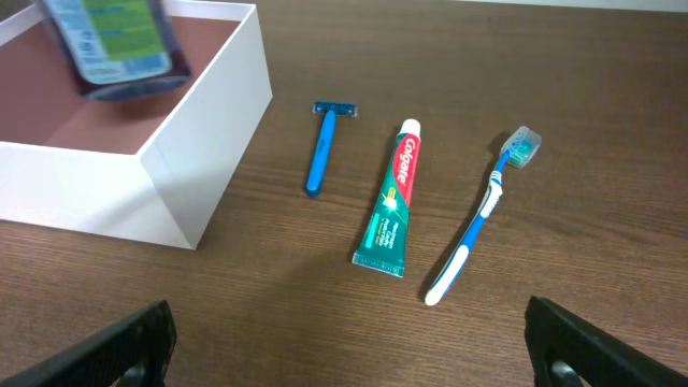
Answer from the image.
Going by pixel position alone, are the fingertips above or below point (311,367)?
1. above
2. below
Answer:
1.
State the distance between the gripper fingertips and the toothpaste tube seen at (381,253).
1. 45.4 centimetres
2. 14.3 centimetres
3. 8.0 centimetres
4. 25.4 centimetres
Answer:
2.
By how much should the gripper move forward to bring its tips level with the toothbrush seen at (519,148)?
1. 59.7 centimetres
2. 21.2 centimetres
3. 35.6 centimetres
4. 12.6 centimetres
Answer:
2.
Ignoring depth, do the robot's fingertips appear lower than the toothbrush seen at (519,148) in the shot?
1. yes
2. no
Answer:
1.
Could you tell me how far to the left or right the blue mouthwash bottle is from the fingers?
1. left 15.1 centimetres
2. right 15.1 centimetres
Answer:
1.
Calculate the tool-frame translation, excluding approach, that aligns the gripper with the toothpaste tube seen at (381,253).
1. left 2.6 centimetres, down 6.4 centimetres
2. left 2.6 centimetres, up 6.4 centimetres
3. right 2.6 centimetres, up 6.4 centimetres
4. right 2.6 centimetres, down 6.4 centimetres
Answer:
4.
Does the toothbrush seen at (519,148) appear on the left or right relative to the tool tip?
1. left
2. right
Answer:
2.
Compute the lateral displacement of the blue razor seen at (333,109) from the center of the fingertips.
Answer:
Left 0.9 centimetres.
